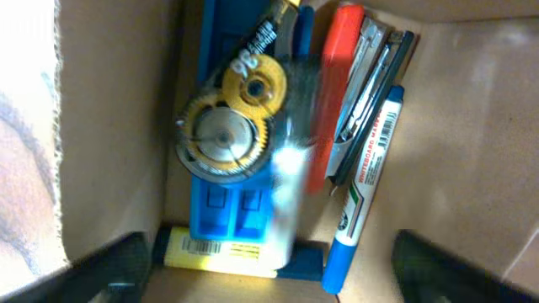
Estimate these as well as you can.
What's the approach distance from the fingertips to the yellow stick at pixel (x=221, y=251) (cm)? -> 6.5 centimetres.
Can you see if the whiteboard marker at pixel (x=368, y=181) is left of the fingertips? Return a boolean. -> False
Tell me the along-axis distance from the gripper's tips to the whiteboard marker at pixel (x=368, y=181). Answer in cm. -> 7.2 centimetres.
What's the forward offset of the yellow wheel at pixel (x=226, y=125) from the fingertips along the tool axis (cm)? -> 4.6 centimetres.
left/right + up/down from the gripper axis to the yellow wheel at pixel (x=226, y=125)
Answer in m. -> Left 0.018 metres / up 0.029 metres.
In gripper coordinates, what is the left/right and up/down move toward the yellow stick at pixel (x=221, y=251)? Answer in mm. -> Left 30 millimetres / down 65 millimetres.
